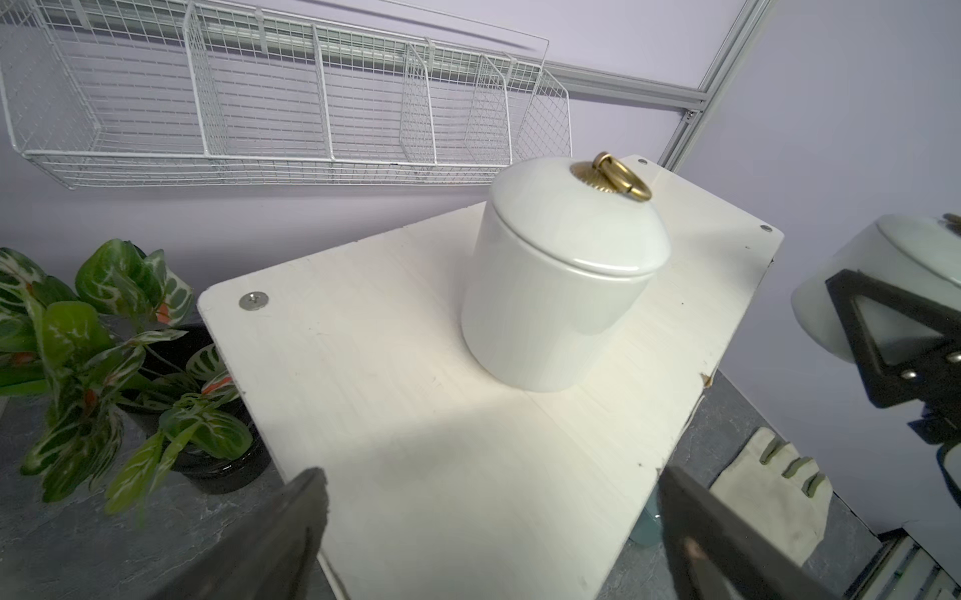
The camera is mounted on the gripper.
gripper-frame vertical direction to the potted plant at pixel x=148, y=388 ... down
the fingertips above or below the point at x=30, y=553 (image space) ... above
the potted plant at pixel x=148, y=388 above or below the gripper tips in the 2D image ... above
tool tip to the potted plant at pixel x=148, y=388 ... 14.4 inches
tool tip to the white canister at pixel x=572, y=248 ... 2.9 inches
